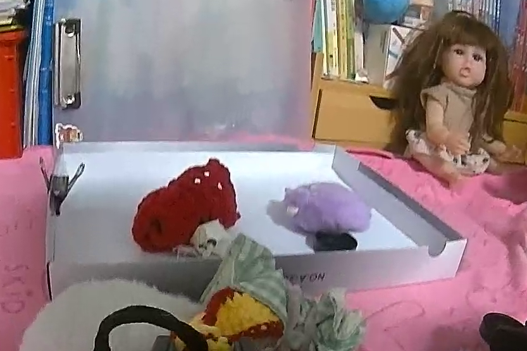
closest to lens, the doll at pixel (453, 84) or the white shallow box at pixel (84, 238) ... the white shallow box
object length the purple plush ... 6.5 centimeters
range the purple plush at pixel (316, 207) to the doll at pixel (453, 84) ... 38.4 centimeters
